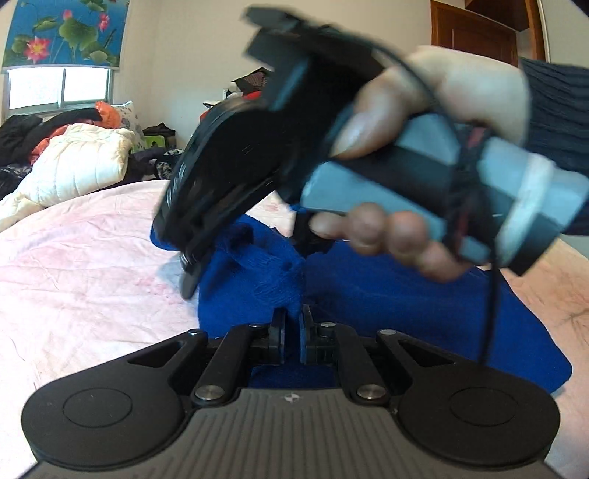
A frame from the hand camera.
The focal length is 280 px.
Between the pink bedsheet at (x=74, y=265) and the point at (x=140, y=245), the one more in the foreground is the pink bedsheet at (x=74, y=265).
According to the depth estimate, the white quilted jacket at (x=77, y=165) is 52.4 cm from the camera.
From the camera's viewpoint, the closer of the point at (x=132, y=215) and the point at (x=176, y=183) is the point at (x=176, y=183).
